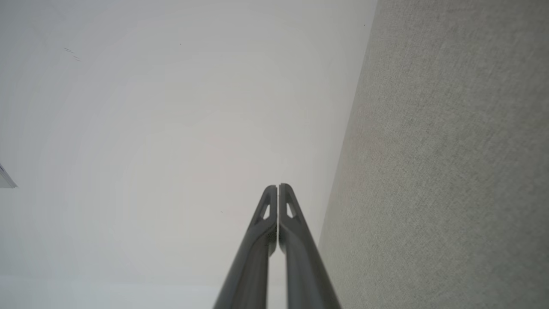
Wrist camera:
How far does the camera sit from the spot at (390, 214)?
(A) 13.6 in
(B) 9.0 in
B
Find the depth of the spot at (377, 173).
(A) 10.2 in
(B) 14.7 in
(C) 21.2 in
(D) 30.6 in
A
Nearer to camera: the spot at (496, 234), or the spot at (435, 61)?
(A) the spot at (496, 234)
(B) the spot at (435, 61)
A
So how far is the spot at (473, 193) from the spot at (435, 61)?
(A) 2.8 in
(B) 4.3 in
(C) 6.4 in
B
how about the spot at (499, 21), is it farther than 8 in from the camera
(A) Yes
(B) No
B
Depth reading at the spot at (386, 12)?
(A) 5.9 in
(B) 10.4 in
B
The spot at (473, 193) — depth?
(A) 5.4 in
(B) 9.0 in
A
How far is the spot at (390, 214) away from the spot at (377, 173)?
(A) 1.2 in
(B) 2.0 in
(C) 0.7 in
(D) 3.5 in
B
